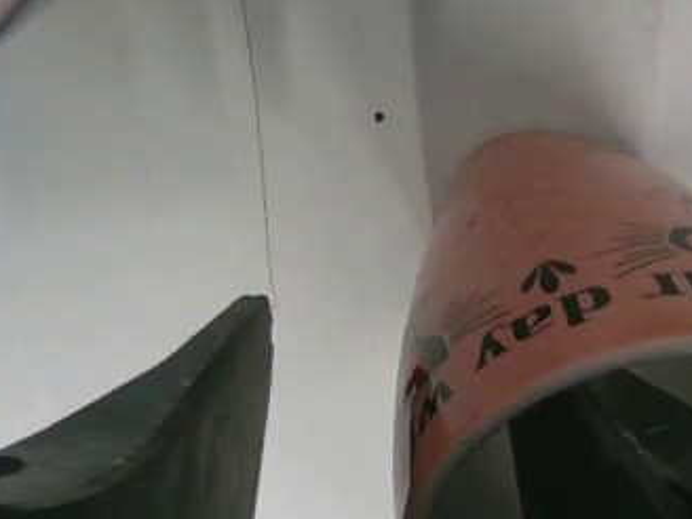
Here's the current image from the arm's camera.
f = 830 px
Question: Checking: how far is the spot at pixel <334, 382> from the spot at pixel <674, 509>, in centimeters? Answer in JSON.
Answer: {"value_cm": 14.5}

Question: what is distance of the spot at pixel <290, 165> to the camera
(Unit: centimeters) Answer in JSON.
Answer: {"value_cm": 17.4}

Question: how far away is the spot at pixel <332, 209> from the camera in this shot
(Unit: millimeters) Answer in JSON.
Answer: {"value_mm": 179}

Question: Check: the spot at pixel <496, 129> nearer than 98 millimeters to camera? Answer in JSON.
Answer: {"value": false}

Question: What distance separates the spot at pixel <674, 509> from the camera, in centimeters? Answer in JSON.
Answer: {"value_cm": 6.2}

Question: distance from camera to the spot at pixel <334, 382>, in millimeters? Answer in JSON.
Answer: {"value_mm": 204}

